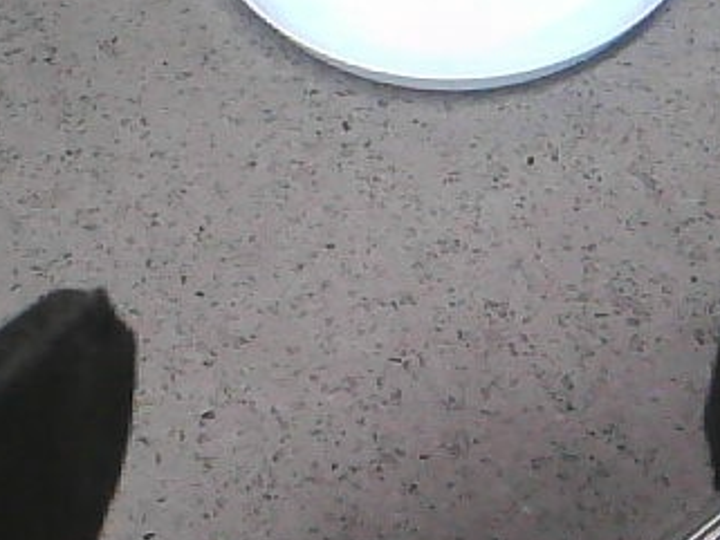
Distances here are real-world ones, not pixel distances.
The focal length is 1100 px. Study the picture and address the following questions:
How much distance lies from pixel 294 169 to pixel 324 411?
8.0cm

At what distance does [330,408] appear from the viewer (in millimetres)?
321

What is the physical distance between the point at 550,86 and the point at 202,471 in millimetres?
163

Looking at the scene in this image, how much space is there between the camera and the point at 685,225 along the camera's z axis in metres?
0.336

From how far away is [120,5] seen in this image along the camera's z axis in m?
0.388

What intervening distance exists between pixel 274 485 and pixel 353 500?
0.072ft

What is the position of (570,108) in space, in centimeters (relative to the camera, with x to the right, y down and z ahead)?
(6.9, -5.3, 35.6)

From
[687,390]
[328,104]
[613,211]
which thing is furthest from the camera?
[328,104]

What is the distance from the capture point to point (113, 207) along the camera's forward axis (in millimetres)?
353

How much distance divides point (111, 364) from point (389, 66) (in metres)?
0.259

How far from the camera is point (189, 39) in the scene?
0.379m

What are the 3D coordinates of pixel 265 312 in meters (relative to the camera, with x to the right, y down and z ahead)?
(-0.028, 0.012, 0.334)

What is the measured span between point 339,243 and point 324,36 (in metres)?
0.074

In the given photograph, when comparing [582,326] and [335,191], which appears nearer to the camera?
[582,326]

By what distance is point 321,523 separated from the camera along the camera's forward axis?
308 millimetres

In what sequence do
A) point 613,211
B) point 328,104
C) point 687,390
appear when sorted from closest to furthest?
point 687,390 → point 613,211 → point 328,104

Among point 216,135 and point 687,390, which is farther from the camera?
point 216,135

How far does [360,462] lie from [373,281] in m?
0.054

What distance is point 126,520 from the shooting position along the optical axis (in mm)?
312

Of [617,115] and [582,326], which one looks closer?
[582,326]

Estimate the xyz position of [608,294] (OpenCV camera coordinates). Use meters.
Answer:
(0.074, 0.007, 0.328)

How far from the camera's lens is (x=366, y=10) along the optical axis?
374mm

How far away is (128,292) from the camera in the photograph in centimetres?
34.1
